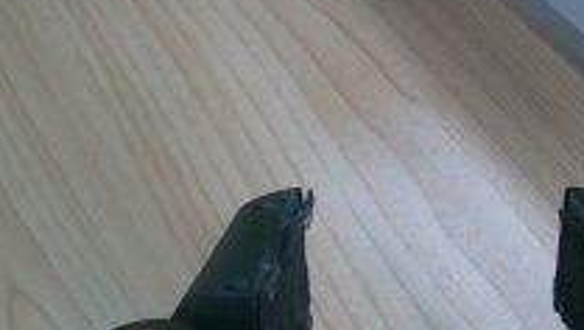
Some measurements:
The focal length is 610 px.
Prompt: From the camera, how far is the point at (171, 85) (centimeters)? Answer in JSON.
Response: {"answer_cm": 20.6}

Prompt: The point at (512, 191) is how far from the camera (centimeters)? Answer in JSON.
Response: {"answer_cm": 16.8}

Prompt: The point at (317, 233) is how far from the camera (centimeters)? Answer in JSON.
Response: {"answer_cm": 17.4}

Prompt: Can you tell me which is farther away, the point at (311, 99) or the point at (448, 241)? Answer in JSON.
Response: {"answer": "point at (311, 99)"}

Prompt: Work out how far the point at (414, 113) is from the camera's viewpoint. Answer in centimeters. Answer in JSON.
Response: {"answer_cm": 18.5}

Prompt: Could you check if the point at (169, 213) is closer to the camera than 30 centimeters? Answer in JSON.
Response: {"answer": true}

